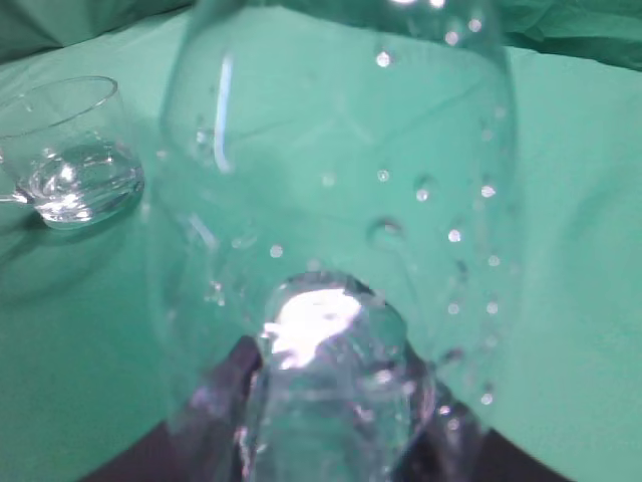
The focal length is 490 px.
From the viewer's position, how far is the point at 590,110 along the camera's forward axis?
14.17 inches

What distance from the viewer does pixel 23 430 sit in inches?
8.54

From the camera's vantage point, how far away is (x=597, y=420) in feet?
0.598

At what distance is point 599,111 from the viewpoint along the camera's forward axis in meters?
0.357

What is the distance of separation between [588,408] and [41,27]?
891 millimetres

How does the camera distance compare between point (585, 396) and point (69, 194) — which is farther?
point (69, 194)

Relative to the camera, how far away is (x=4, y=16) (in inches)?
29.38

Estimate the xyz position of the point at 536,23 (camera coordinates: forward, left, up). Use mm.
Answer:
(480, -206, 192)

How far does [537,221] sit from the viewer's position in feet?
0.911

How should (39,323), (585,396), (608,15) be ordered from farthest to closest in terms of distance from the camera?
1. (608,15)
2. (39,323)
3. (585,396)

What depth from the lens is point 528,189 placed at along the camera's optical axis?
0.302 meters

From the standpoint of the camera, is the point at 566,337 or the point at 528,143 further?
the point at 528,143

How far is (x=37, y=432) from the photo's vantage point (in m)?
0.215

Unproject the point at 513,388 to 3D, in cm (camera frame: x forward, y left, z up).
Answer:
(20.1, -7.7, -6.7)

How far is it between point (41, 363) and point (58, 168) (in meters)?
0.133

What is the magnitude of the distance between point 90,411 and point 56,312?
8.0cm

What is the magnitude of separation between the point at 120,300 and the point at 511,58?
403 mm

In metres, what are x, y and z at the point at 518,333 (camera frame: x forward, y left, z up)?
(0.221, -0.087, -0.050)

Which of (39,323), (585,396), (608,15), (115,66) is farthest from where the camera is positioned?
(115,66)

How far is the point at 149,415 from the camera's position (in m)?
0.212

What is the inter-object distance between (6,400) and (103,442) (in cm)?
6.4

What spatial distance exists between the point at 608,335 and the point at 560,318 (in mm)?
20

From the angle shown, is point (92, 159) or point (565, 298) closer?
point (565, 298)
